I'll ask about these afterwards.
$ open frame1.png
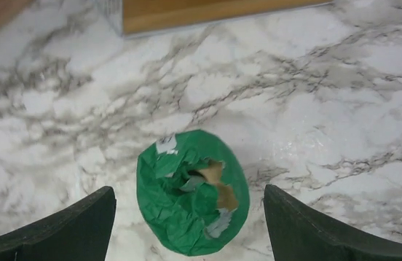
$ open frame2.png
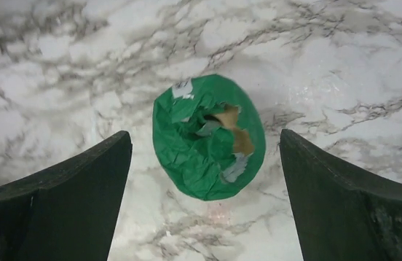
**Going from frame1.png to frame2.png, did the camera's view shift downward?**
yes

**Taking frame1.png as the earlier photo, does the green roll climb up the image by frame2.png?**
yes

